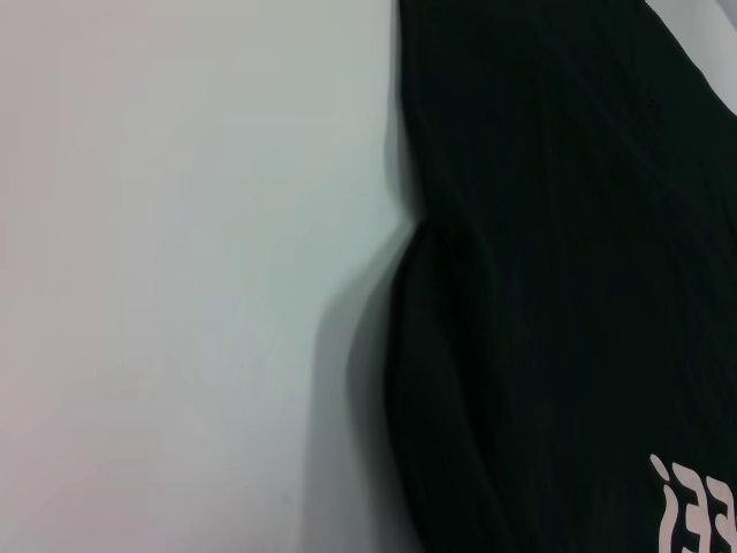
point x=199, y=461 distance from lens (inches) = 6.5
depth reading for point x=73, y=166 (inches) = 6.6
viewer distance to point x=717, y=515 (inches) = 13.9
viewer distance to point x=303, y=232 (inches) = 8.5
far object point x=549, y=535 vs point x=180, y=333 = point x=549, y=535
